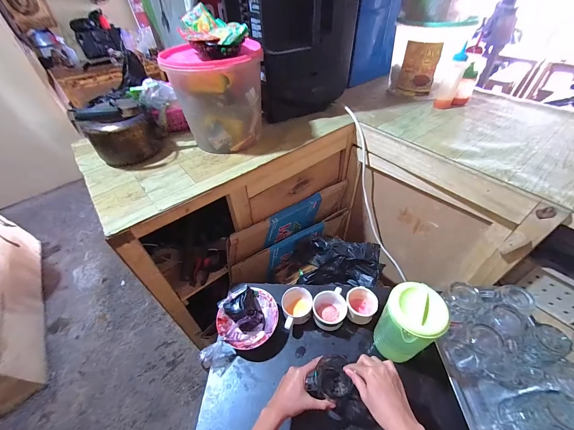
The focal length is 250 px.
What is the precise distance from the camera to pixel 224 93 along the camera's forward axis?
2.087 feet

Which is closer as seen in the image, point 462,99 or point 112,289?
point 462,99

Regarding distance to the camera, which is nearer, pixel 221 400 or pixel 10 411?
pixel 221 400

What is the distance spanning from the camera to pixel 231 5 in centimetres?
72.3

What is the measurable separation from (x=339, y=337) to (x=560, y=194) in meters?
0.60

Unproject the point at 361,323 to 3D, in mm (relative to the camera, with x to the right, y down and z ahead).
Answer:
(194, 282, 646)

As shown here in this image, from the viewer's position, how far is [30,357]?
1299mm

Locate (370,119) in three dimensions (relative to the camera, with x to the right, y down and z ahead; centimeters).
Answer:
(27.9, -31.8, 82.8)

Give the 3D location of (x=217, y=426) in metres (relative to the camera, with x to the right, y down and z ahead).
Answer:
(-0.148, 0.448, 0.527)

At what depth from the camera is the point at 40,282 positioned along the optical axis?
152.7 cm

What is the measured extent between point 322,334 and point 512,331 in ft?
1.36

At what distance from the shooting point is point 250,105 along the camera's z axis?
667 mm

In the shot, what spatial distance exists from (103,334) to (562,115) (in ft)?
6.97

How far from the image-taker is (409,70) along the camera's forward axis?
877mm

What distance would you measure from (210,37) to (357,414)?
2.949 feet

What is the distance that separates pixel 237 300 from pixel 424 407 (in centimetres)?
48.6

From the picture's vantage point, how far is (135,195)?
0.60 m

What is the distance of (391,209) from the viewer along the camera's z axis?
0.91 metres

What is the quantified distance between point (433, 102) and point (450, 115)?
80mm

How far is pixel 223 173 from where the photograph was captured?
0.66m

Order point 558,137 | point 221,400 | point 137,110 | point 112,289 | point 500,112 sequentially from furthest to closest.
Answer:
point 112,289
point 500,112
point 558,137
point 137,110
point 221,400

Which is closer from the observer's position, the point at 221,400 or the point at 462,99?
the point at 221,400

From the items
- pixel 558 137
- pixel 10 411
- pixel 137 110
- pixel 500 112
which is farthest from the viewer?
pixel 10 411
